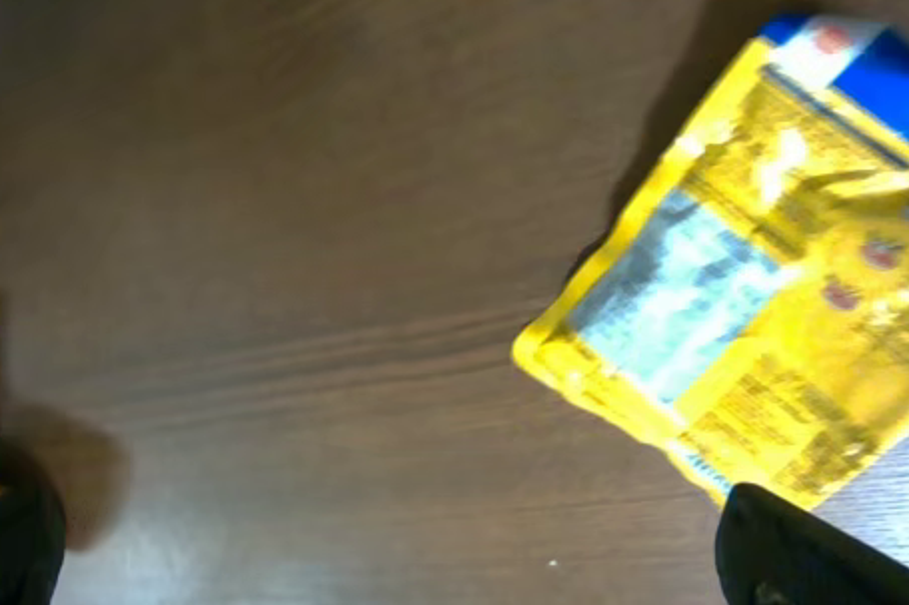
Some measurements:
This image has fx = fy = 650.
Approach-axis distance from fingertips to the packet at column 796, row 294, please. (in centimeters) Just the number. 13.3
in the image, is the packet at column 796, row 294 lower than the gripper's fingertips no
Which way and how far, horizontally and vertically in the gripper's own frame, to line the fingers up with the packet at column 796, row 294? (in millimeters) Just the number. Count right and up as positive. [145, -26]
